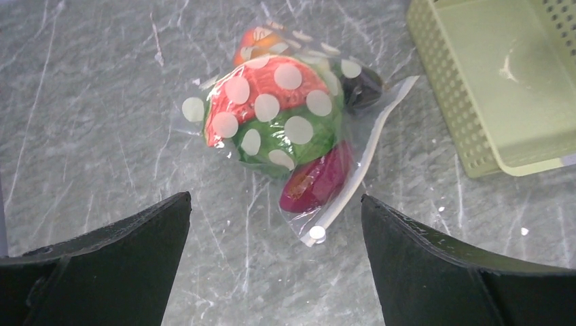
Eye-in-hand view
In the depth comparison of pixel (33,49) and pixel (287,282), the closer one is pixel (287,282).
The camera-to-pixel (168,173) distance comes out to 0.423 metres.
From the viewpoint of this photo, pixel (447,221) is 0.387 metres away.
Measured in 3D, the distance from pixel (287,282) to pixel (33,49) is 0.557 metres.
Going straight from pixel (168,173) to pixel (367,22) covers 0.385 metres.
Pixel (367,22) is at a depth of 0.462 metres.
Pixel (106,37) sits 0.482 metres from the camera.
